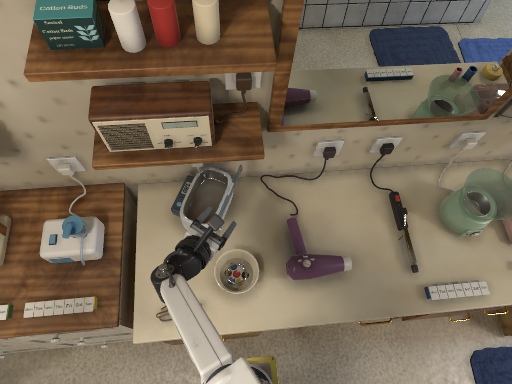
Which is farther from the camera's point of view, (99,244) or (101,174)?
(101,174)

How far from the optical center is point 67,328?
107.4cm

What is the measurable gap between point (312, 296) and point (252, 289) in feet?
0.620

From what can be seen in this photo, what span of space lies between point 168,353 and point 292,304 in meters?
0.934

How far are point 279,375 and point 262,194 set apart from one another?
98.7 centimetres

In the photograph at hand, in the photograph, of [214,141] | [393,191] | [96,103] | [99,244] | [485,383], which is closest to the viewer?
[96,103]

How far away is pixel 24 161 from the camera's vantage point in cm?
109.5

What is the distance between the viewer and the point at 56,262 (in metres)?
1.117

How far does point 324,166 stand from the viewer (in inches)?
49.39

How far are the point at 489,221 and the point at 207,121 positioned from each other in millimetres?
970

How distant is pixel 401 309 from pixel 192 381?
3.557 ft

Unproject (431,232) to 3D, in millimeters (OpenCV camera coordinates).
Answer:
(600, 139, 1271)

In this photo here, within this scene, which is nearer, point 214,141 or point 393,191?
point 214,141

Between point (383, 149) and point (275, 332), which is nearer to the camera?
point (383, 149)

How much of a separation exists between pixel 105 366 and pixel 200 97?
1529 millimetres

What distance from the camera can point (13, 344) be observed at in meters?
1.359

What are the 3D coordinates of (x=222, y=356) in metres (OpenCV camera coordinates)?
(-0.042, 0.208, 0.469)

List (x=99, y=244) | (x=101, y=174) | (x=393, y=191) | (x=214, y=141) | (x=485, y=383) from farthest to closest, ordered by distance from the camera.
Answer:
1. (x=485, y=383)
2. (x=393, y=191)
3. (x=101, y=174)
4. (x=99, y=244)
5. (x=214, y=141)

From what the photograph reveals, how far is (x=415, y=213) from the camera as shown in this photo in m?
1.298

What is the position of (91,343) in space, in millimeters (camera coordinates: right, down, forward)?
(-749, 690, 1693)

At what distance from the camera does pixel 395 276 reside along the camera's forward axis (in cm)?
120.2

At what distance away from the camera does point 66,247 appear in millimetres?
1081

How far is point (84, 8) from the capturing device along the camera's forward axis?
55.8 centimetres
